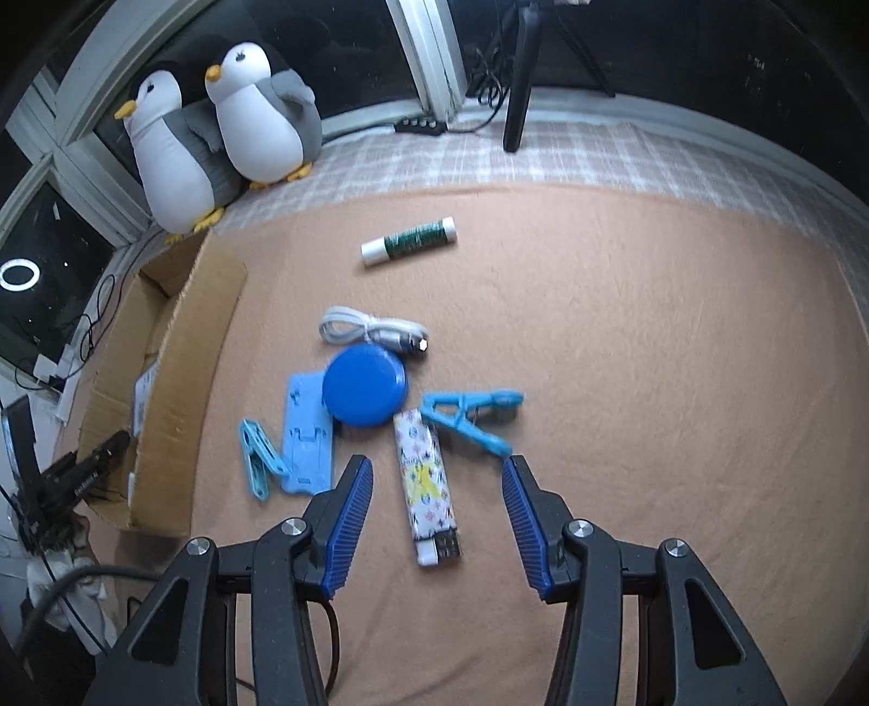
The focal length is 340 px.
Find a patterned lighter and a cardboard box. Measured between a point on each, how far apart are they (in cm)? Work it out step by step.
Patterned lighter: pixel (421, 464), depth ≈ 16.7 cm
Cardboard box: pixel (176, 310), depth ≈ 19.1 cm
Offset across the image ≈ 20.8 cm
Depth offset = 19.1 - 16.7 = 2.4 cm
Distance = √(offset across the image² + depth offset²) = √(20.8² + 2.4²) = 20.9 cm
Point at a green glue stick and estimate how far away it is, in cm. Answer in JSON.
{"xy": [427, 236], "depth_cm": 22.4}
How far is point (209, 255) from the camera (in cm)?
22.2
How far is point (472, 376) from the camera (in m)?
0.191
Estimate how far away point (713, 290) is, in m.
0.172
